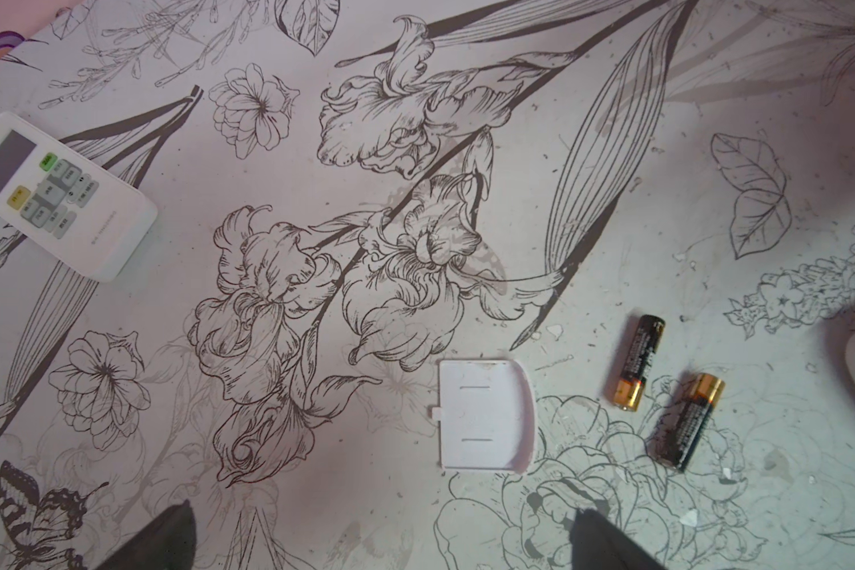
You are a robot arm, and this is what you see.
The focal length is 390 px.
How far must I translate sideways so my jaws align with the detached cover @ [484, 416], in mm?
It's 52mm right.
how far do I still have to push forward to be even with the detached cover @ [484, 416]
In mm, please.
The detached cover @ [484, 416]: 82mm.
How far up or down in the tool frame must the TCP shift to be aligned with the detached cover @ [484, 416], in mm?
Go 36mm down.
